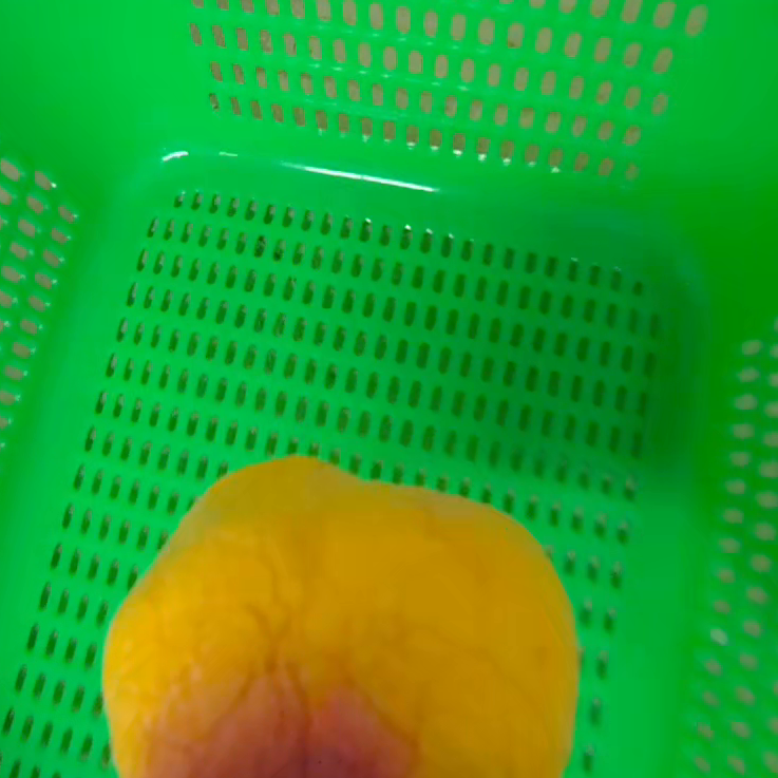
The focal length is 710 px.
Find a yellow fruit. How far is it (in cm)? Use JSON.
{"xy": [342, 641], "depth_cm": 7.7}
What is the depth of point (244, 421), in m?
0.22
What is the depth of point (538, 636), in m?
0.08
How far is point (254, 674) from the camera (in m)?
0.08
